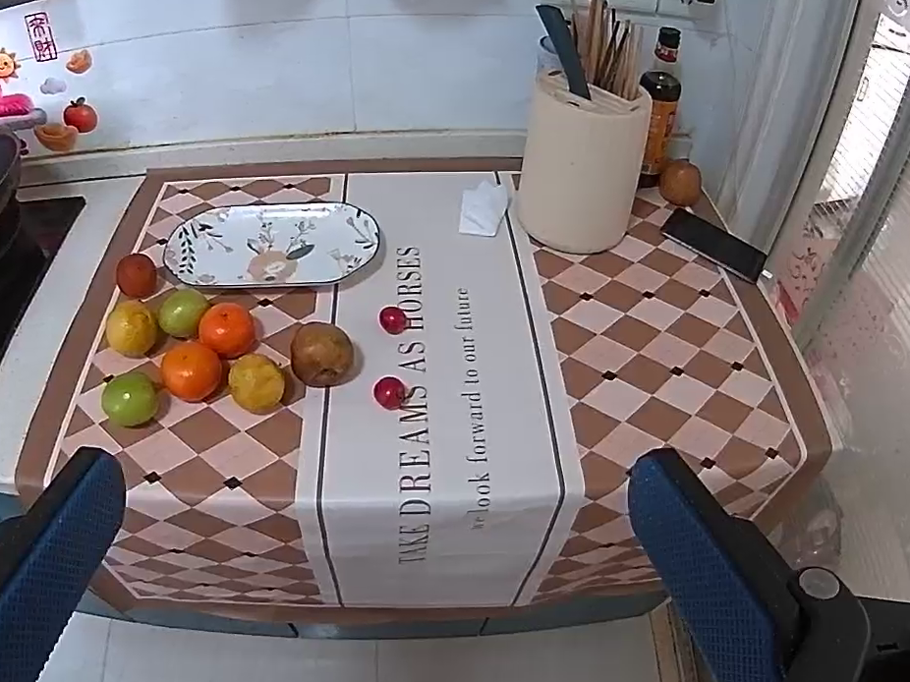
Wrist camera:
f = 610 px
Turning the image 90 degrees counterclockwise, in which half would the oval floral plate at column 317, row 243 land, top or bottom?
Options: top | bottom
bottom
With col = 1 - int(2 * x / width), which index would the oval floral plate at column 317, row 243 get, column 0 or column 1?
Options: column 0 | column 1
column 1
